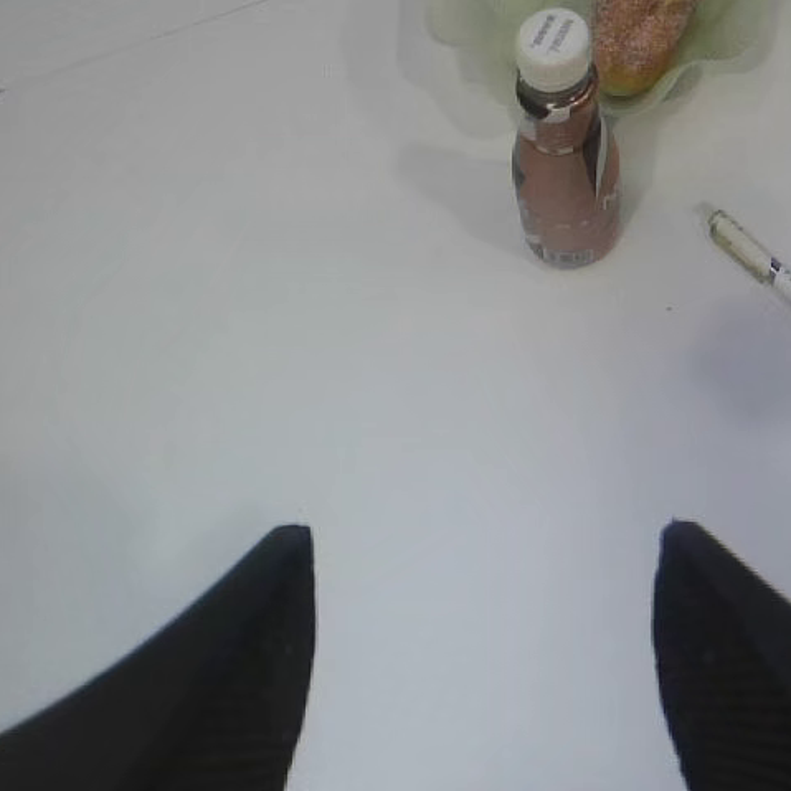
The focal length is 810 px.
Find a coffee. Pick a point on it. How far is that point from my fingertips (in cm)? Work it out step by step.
Where the fingertips would meet: pixel (483, 582), depth ≈ 12.0 cm
Coffee: pixel (565, 147), depth ≈ 38.9 cm
Ahead = object depth - fingertip depth = 38.9 - 12.0 = 26.9 cm
Right of the fingertips ≈ 4.4 cm
Down from the fingertips ≈ -13.7 cm
Total distance = √(ahead² + right² + down²) = √(26.9² + 4.4² + (-13.7)²) = 30.5 cm
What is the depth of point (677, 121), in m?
0.512
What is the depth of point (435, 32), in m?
0.505
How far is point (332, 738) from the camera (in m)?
0.424
